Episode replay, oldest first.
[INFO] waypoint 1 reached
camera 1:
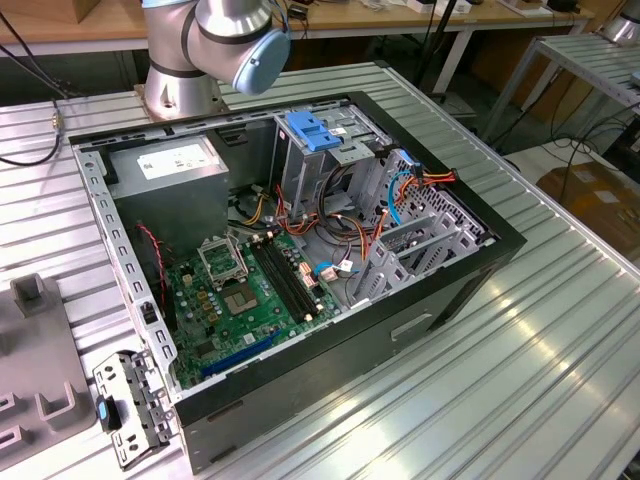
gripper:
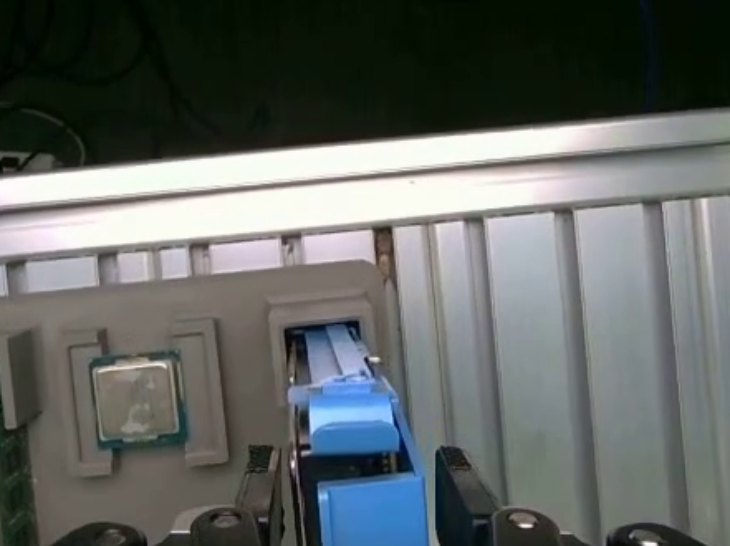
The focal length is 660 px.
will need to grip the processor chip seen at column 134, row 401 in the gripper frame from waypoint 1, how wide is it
3.7 cm
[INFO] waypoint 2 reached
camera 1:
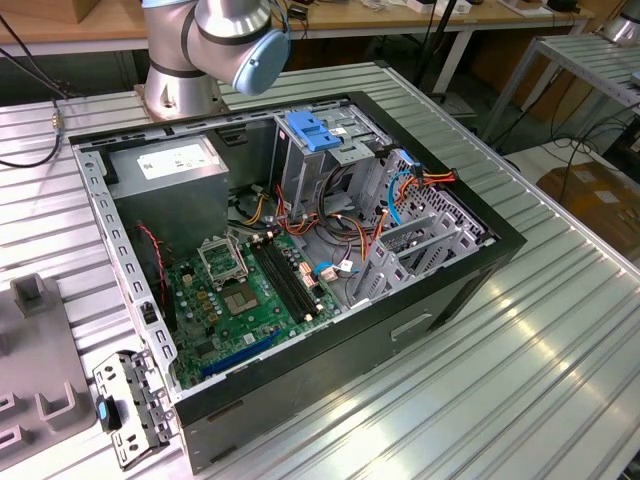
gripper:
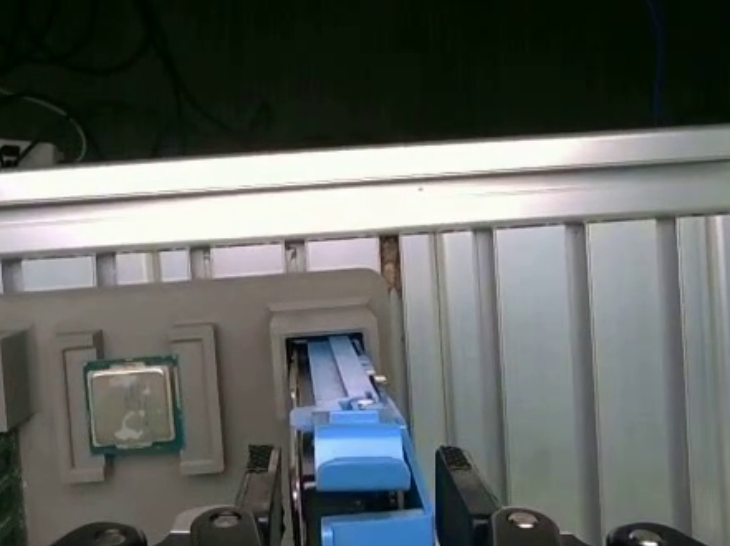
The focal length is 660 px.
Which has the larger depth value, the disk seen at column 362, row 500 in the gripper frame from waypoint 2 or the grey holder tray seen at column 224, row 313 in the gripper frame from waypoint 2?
the grey holder tray
